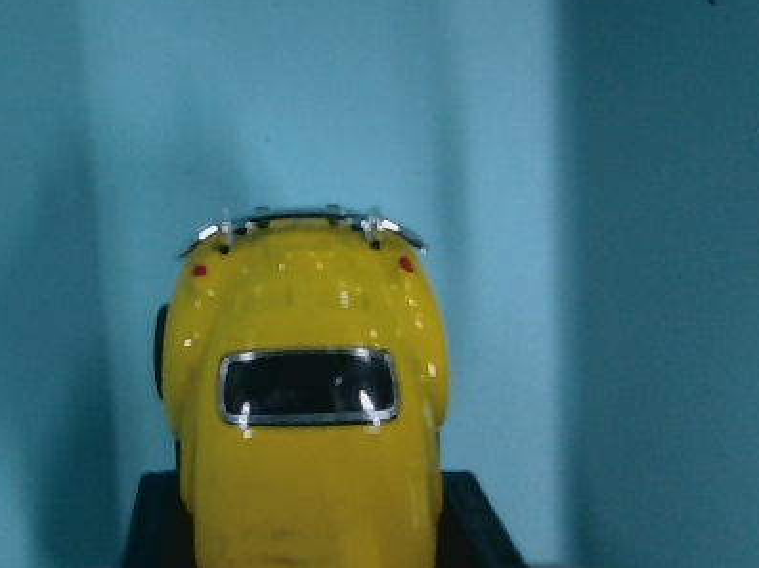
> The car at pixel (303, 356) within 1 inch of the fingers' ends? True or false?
false
